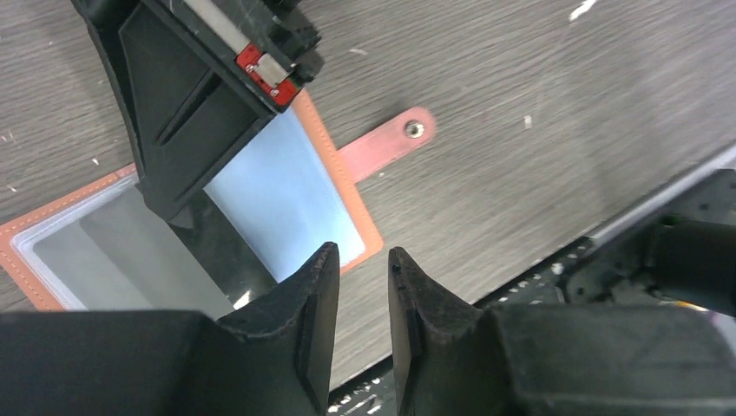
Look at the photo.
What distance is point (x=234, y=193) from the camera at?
Roughly 19.2 cm.
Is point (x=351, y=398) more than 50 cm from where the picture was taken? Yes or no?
No.
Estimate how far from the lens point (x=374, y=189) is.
It's 22.2 cm away.
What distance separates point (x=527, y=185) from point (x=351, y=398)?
approx 18.2 cm
